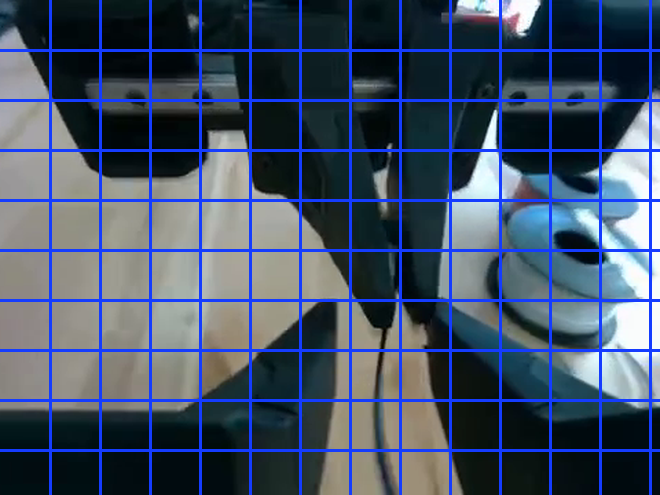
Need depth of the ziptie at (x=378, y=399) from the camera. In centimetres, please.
Seen from the camera, the ziptie at (x=378, y=399) lies at a depth of 16.4cm.
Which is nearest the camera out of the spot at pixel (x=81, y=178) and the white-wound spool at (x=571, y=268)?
Out of the spot at pixel (x=81, y=178) and the white-wound spool at (x=571, y=268), closest to the camera is the white-wound spool at (x=571, y=268).
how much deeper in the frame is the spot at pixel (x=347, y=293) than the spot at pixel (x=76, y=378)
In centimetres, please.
Measured from the camera, the spot at pixel (x=347, y=293) sits behind the spot at pixel (x=76, y=378) by 5.1cm.
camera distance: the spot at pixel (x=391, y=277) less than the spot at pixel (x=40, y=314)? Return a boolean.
True
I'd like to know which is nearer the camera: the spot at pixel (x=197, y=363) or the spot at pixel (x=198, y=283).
Between the spot at pixel (x=197, y=363) and the spot at pixel (x=198, y=283), the lens is nearest to the spot at pixel (x=197, y=363).
